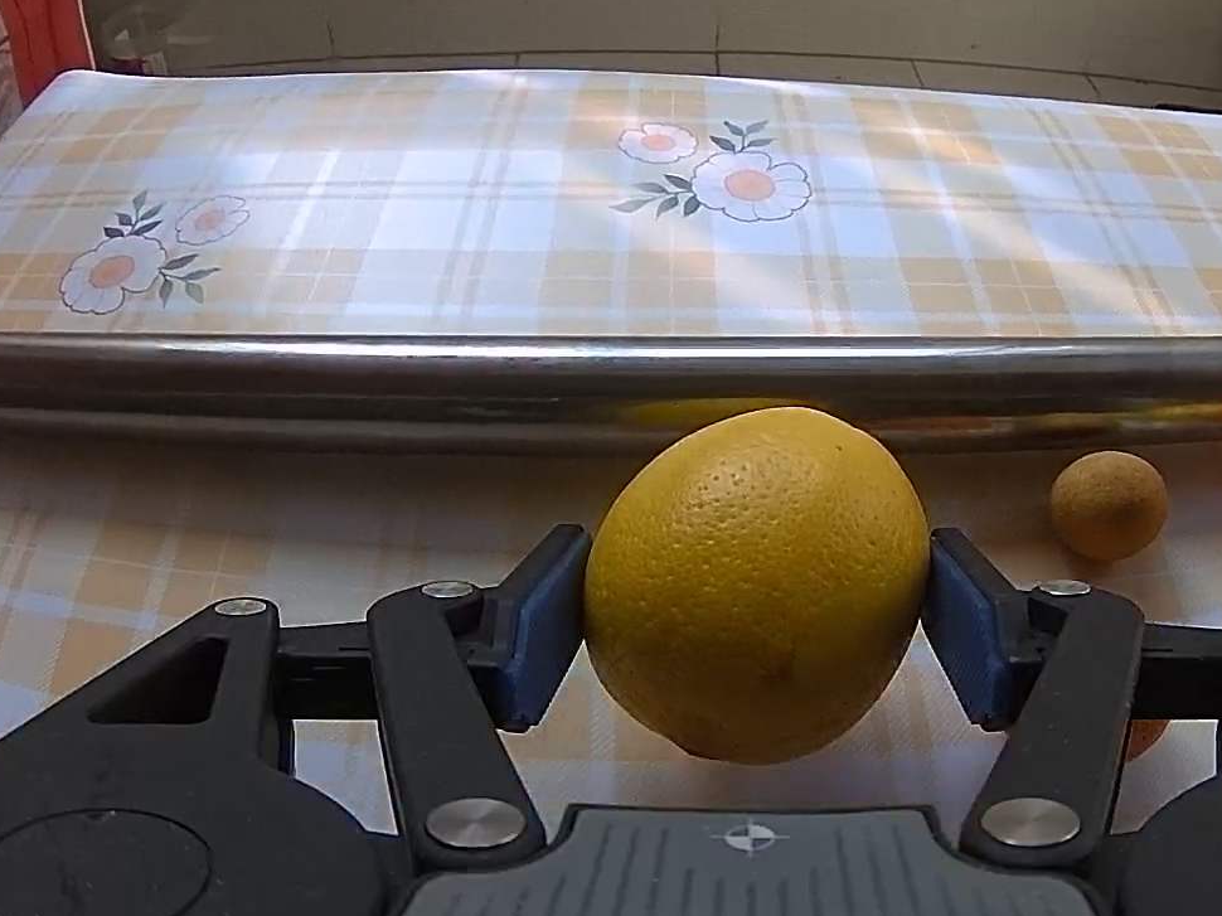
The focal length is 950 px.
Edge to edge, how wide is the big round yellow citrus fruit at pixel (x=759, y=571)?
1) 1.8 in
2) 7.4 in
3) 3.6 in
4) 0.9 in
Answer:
1
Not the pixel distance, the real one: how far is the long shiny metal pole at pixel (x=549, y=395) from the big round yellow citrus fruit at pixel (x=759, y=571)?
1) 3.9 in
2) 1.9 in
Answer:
1
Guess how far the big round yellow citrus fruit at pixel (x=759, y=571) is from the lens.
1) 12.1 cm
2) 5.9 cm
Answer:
1
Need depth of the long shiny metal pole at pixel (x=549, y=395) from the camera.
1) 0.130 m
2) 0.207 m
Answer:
2
